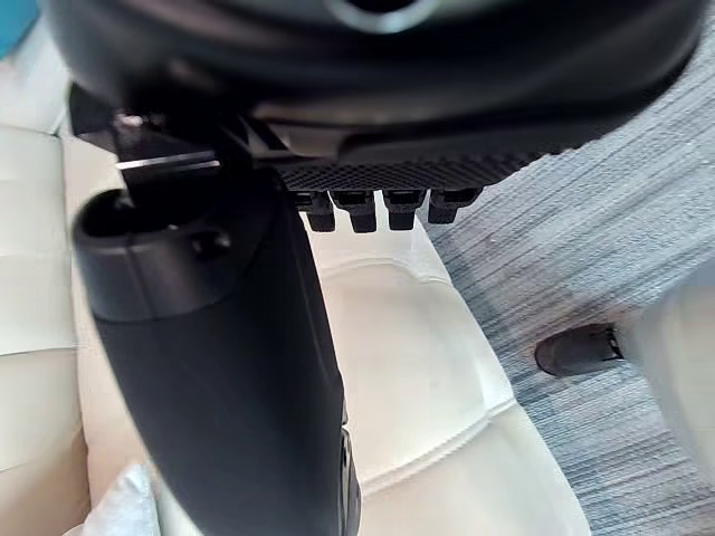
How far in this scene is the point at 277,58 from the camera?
41mm

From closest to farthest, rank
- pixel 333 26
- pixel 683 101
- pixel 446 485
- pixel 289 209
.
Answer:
pixel 333 26 < pixel 289 209 < pixel 446 485 < pixel 683 101

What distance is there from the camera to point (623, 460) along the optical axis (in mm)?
541

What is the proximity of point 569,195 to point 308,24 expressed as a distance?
2.179 feet

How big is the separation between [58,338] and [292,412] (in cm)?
79.3

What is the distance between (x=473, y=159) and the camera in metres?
0.06

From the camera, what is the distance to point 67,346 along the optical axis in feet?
2.06

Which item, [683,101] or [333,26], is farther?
[683,101]

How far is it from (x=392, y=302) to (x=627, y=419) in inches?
19.32

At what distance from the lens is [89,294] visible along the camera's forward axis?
0.161 ft

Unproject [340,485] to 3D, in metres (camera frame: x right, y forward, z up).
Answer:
(-0.006, 0.085, -0.053)

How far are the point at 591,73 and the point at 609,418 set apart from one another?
68.2cm

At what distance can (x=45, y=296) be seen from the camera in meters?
0.63

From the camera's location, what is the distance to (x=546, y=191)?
0.60m

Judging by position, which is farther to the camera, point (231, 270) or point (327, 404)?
point (327, 404)

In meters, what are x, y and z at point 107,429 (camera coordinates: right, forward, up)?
(-0.420, 0.543, -0.253)

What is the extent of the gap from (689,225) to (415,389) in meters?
0.53

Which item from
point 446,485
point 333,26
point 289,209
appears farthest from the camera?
point 446,485

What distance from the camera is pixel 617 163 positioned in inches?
21.94

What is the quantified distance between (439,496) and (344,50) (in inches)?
11.70

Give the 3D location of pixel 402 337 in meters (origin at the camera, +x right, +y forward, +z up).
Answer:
(0.034, 0.308, -0.059)

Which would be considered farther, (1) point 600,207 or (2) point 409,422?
(1) point 600,207

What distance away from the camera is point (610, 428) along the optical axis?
0.55 m
